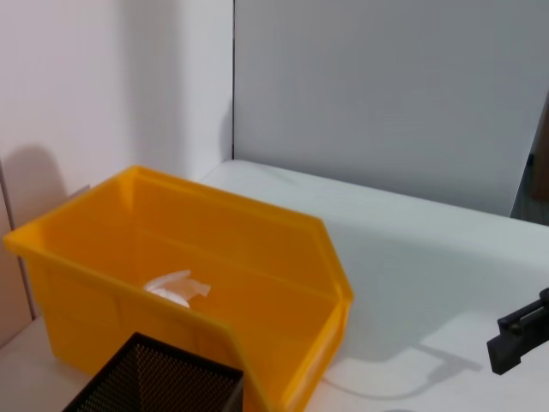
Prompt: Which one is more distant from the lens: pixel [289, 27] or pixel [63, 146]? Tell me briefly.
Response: I'd go with pixel [289, 27].

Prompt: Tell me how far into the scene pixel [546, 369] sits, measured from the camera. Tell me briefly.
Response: That's 441 millimetres.

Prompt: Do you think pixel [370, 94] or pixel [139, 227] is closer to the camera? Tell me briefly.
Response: Pixel [139, 227] is the nearer one.

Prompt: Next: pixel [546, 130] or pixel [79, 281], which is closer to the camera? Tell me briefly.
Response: Pixel [79, 281] is closer to the camera.

